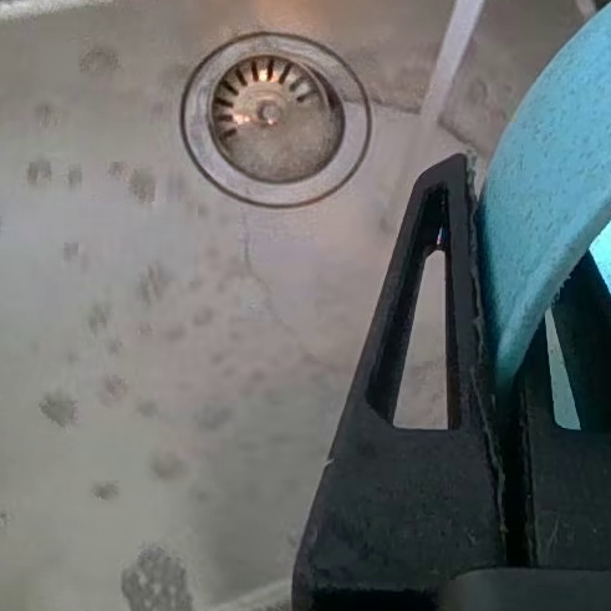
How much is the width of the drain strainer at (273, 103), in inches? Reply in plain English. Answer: Side to side, the width of the drain strainer at (273, 103) is about 4.8 in.
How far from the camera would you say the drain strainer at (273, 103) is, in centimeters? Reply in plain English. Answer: The estimated depth of the drain strainer at (273, 103) from the camera is 54.2 cm.
